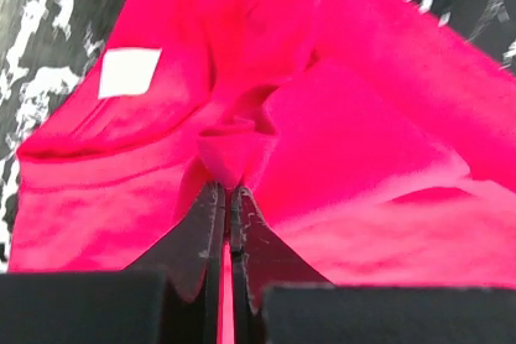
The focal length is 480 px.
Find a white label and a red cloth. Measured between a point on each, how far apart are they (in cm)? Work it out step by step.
White label: pixel (128, 68), depth ~ 27.3 cm
Red cloth: pixel (408, 165), depth ~ 32.1 cm
Offset across the image ~ 18.5 cm
Depth offset = 32.1 - 27.3 = 4.8 cm
Straight-line distance = sqrt(offset across the image**2 + depth offset**2) = sqrt(18.5**2 + 4.8**2) = 19.1 cm
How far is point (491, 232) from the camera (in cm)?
39.1
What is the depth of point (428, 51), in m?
0.328
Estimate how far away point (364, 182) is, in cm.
31.6
